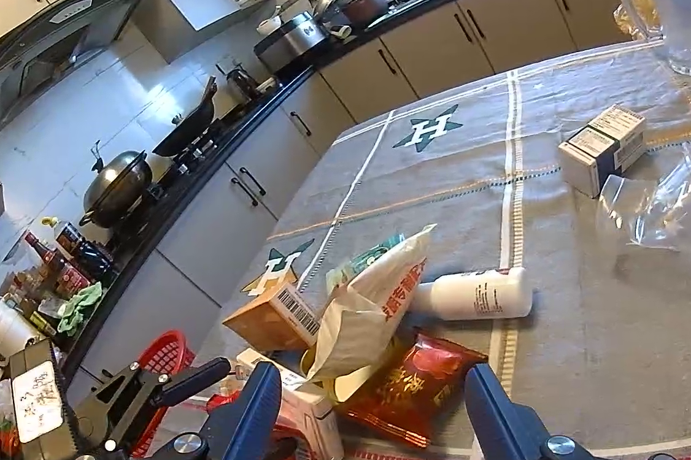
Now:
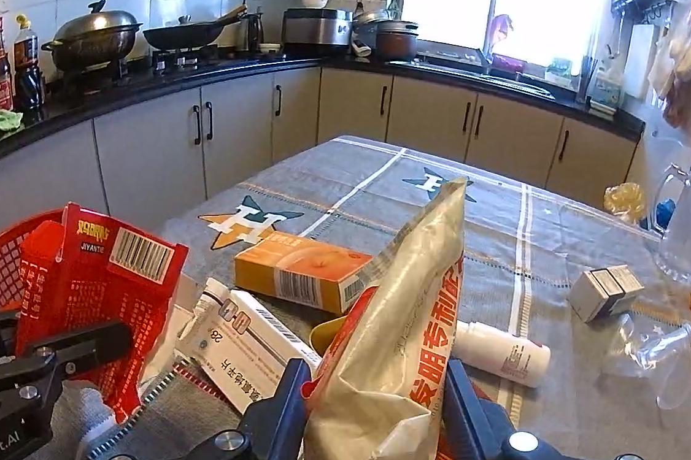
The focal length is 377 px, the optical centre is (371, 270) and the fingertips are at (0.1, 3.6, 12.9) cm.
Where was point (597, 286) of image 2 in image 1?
[578, 155]
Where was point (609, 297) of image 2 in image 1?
[598, 158]
